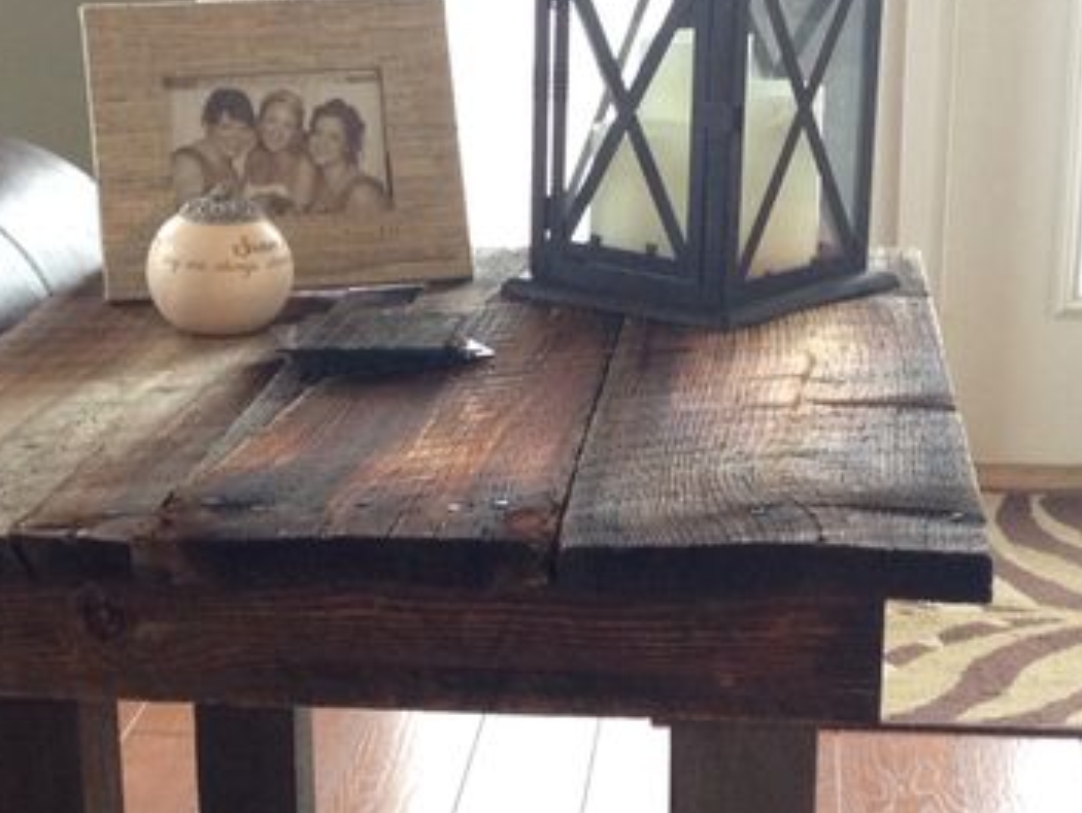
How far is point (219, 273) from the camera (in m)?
1.542
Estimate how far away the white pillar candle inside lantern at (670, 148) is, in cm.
153.9
